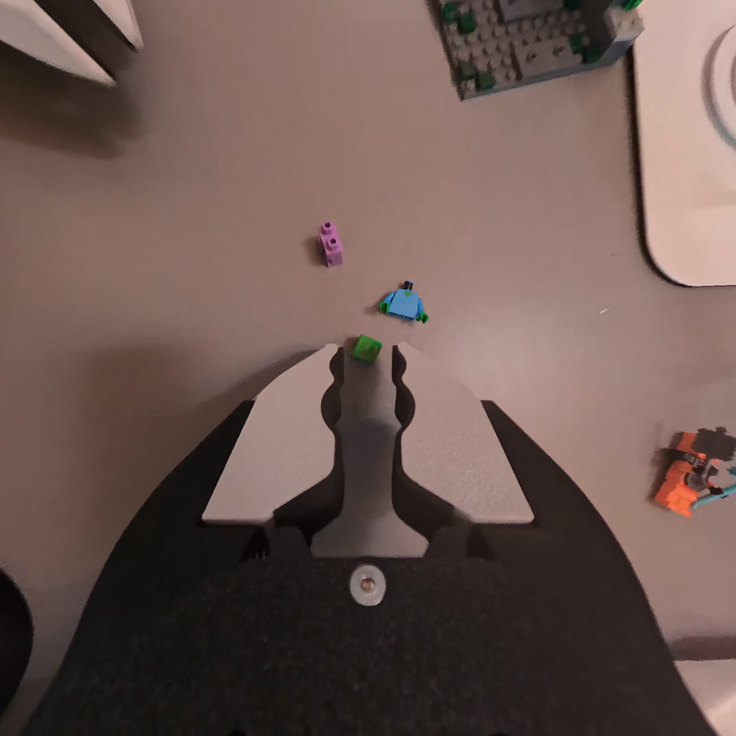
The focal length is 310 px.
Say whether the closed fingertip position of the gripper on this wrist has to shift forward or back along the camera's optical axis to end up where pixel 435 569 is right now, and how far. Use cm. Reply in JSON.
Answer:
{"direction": "back", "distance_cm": 9.3}

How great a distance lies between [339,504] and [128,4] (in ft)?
0.591

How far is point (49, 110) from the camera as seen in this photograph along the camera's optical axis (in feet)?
0.499

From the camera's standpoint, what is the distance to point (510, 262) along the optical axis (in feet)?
0.563

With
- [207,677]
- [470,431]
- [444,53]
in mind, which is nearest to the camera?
[207,677]

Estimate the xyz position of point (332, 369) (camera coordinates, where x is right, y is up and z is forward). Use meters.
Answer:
(-0.013, -0.001, 0.112)

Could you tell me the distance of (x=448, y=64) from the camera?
6.71 inches

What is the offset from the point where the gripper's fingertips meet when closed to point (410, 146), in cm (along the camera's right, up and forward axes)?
(2.3, 11.2, 2.4)

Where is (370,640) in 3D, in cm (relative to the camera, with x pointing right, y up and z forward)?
(0.0, -3.8, 4.4)

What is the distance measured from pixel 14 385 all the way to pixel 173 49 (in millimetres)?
185

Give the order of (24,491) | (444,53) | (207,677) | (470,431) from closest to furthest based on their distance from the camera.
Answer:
(207,677) → (470,431) → (24,491) → (444,53)

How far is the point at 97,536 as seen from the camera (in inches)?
5.89

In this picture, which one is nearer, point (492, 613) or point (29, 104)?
point (492, 613)

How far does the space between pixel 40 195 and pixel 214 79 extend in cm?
10.4

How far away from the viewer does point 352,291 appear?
164mm

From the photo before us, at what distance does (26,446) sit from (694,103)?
1.317 feet

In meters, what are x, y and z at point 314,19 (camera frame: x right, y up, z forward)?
(-0.028, 0.186, 0.165)

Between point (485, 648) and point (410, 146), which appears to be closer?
point (485, 648)

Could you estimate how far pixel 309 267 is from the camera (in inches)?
6.39

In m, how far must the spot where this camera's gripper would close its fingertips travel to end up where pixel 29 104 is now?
0.205

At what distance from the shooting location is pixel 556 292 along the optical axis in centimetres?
17.4

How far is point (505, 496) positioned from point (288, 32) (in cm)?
23.8

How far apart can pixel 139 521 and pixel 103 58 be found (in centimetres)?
22.6

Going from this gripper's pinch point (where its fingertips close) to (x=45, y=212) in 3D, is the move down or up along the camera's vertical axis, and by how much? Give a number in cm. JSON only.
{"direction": "up", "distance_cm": 6.8}

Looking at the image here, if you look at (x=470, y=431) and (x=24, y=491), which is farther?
(x=24, y=491)

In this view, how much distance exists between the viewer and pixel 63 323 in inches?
5.94

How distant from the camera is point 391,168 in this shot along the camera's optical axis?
167 millimetres
